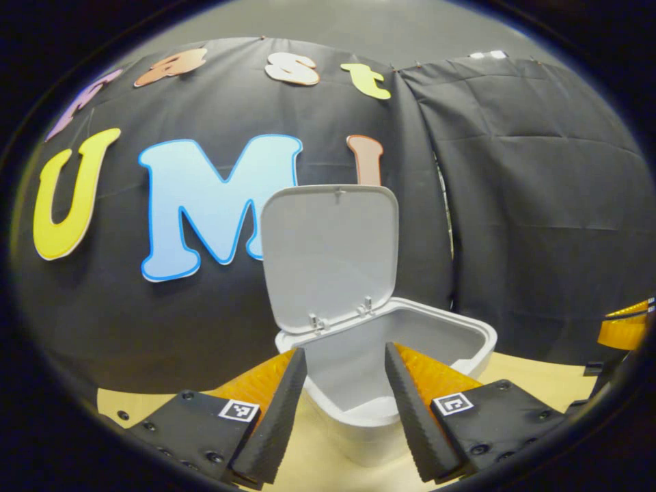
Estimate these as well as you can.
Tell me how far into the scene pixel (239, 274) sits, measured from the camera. It's 15.7in away.
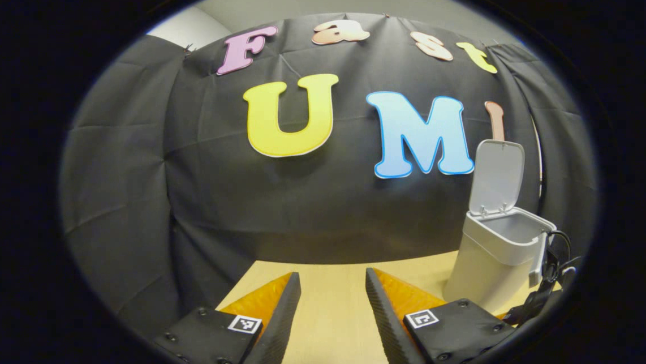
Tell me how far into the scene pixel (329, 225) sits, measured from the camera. It's 20.9in away.
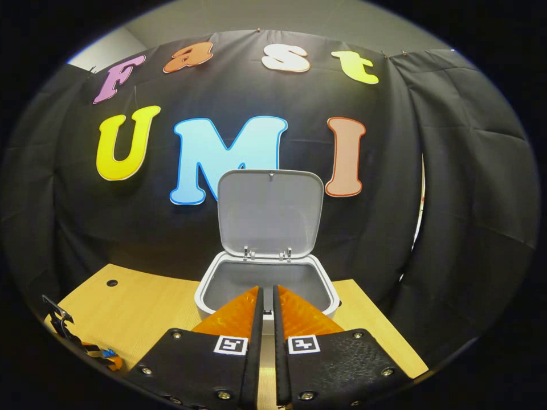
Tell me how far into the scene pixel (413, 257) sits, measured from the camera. It's 20.9in away.
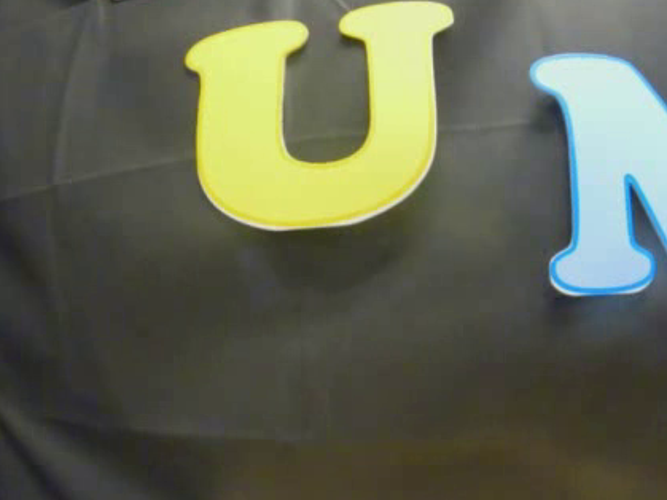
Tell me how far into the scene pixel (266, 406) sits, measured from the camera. It's 22.4in away.
